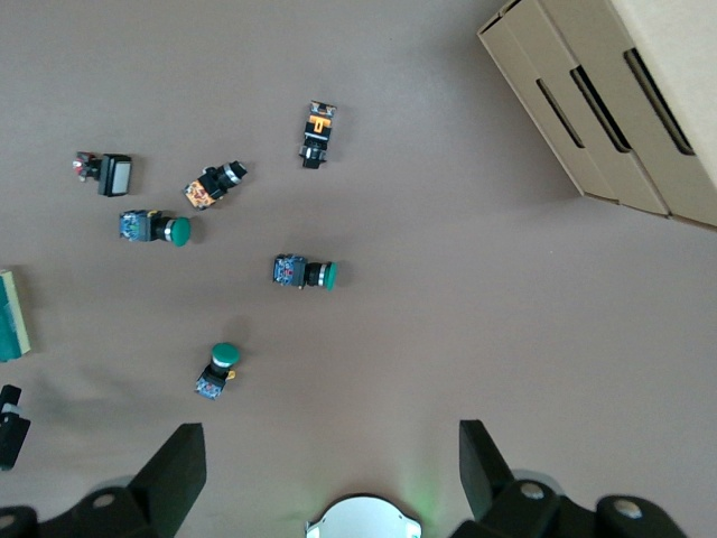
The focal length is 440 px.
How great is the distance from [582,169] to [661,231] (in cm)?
17.0

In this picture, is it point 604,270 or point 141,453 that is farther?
point 141,453

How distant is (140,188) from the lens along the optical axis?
555 mm

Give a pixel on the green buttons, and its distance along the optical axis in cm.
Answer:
(301, 274), 56.2 cm

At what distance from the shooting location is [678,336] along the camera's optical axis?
2.027 feet

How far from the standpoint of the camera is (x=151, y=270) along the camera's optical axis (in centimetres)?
58.9

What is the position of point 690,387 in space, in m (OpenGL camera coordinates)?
(0.493, -0.174, -0.643)

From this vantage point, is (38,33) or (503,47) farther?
(38,33)

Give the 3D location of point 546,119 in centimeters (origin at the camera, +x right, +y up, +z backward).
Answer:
(21.1, 17.3, -49.2)

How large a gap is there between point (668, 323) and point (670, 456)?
0.778 ft

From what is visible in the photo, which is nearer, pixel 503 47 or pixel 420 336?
pixel 503 47

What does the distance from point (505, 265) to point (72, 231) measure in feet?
1.911

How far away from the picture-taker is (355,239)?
57.6 cm

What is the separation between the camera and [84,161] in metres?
0.528

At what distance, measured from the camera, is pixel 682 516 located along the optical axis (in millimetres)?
716

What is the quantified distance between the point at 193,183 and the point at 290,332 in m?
0.238

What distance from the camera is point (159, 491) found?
0.116 m

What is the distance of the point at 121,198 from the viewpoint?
0.559m
